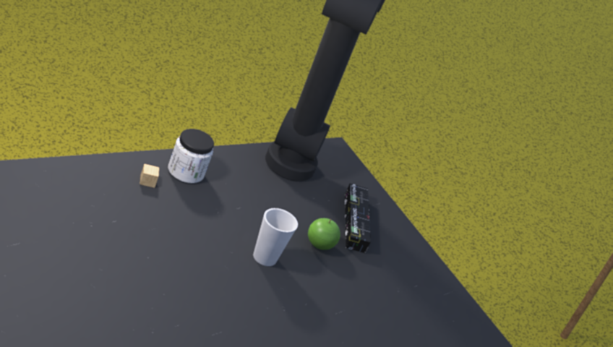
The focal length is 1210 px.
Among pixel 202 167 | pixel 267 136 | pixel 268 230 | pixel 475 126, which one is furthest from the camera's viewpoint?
pixel 475 126

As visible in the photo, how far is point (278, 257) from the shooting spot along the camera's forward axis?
2.574 metres

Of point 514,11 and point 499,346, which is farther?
point 514,11

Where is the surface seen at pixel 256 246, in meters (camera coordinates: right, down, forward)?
(-0.105, 0.155, 2.561)

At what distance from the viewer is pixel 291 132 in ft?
9.185

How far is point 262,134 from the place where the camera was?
15.478 ft

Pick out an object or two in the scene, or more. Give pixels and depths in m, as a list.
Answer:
- box (357, 218): 2.758 m
- jar (191, 155): 2.656 m

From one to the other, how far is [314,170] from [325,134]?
98 millimetres

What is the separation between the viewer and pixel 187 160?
2.664 m

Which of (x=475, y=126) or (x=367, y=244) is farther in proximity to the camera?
(x=475, y=126)

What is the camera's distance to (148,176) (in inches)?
103.57

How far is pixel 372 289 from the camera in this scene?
2.630 meters

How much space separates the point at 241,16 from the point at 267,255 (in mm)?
3005

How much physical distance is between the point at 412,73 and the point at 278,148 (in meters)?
2.752

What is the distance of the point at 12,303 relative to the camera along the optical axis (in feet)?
7.334

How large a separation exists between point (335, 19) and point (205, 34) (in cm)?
270.4

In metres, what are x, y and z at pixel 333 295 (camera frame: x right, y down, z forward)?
(0.057, 0.258, 2.569)

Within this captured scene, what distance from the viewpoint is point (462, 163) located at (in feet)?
16.598
